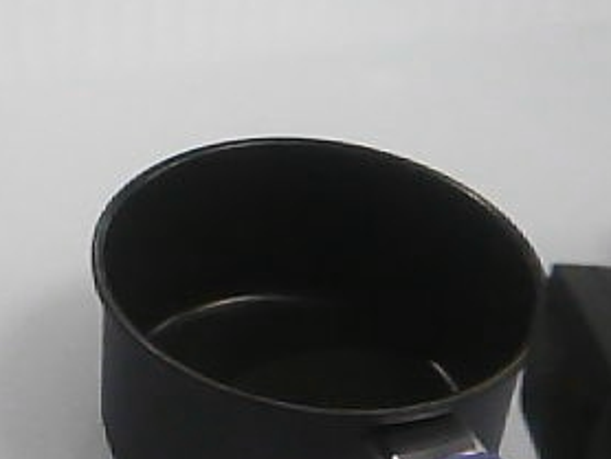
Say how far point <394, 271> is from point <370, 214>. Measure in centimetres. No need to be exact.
roughly 3 cm
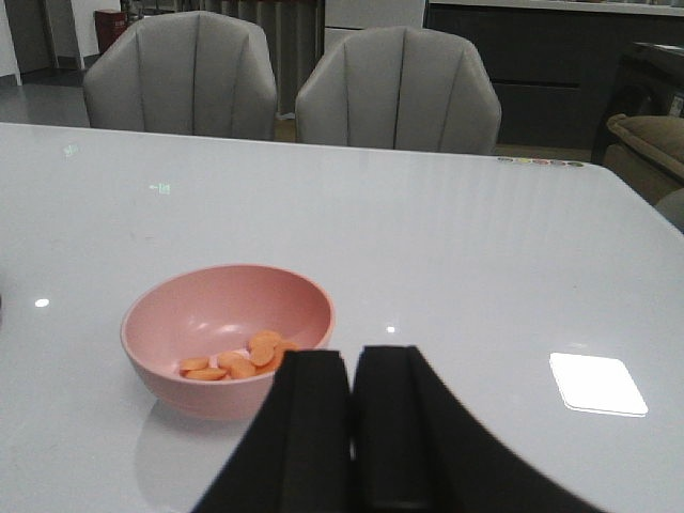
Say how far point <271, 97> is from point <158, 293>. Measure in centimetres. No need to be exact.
roughly 98 cm
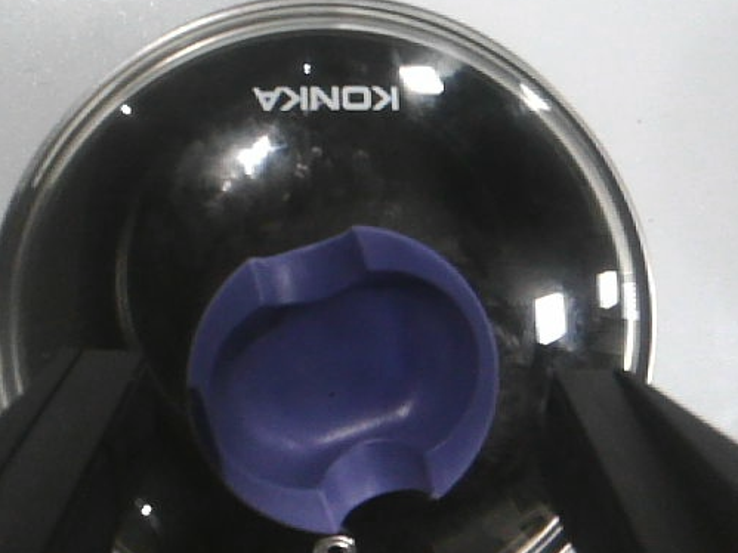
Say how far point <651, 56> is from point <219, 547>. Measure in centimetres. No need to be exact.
roughly 23 cm
